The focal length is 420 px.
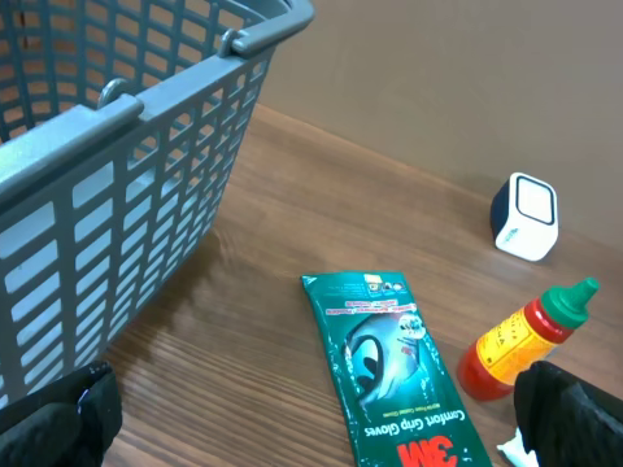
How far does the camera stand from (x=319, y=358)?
17.11 inches

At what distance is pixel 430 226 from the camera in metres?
0.663

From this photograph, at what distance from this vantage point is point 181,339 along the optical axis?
40.4 centimetres

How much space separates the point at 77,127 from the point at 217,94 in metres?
0.161

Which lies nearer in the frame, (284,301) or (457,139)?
(284,301)

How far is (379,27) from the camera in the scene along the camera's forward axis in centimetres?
65.2

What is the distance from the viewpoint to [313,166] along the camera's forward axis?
2.235 feet

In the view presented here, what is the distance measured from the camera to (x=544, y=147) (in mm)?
710

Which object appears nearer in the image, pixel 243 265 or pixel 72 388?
pixel 72 388

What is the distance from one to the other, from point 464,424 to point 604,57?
1.873 feet

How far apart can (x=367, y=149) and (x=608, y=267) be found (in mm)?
486

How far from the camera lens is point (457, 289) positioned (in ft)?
1.886

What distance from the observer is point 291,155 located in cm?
68.6

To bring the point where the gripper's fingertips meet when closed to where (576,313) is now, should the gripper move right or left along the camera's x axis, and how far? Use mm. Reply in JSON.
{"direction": "right", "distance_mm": 233}

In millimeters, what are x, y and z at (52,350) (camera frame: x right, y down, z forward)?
(-156, 71, 258)

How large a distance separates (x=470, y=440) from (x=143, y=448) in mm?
295

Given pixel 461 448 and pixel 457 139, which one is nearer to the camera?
pixel 461 448

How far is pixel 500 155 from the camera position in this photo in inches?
29.00

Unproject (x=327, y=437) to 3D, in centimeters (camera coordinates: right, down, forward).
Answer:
(1.5, 18.4, 37.8)

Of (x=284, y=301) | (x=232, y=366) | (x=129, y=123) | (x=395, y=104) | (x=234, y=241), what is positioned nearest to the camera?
(x=129, y=123)

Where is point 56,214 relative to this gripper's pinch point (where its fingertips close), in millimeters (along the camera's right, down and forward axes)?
(-110, -42, 86)

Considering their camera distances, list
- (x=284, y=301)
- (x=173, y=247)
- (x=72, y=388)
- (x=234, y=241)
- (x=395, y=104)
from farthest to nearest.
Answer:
(x=395, y=104)
(x=234, y=241)
(x=284, y=301)
(x=173, y=247)
(x=72, y=388)

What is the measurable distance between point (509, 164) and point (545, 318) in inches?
17.48

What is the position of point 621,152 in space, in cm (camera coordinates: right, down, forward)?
(52.2, -13.7, 68.8)

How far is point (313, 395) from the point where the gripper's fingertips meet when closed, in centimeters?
33.1

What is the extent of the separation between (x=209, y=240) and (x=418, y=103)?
1.421 ft

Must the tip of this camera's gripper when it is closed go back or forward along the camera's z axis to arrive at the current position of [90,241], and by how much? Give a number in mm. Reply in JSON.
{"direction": "forward", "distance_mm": 128}
